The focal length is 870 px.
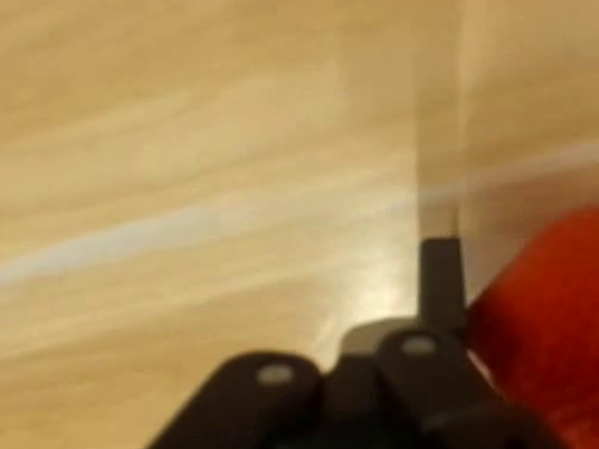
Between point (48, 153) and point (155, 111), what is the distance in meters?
0.020

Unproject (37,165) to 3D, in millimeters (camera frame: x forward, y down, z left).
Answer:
(159, -10, 43)

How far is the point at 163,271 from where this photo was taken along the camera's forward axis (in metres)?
0.167

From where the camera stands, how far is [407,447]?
0.111 meters

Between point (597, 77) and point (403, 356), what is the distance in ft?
0.196

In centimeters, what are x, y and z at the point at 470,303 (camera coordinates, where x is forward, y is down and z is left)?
(14.9, 1.4, -3.0)

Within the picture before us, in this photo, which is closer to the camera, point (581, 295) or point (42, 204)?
point (581, 295)

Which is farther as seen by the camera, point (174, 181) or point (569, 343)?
point (174, 181)

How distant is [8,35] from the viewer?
0.149 m

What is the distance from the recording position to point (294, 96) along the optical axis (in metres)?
0.149

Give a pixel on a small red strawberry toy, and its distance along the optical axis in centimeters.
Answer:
(593, 327), 12.9 centimeters

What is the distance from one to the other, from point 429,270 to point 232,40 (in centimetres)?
5.0

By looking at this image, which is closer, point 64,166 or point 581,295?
point 581,295

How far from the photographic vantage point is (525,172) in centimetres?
15.1

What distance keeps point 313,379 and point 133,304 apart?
2.53 inches

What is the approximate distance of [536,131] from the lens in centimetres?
14.7

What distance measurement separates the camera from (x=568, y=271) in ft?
0.451

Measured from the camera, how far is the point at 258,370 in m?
0.117
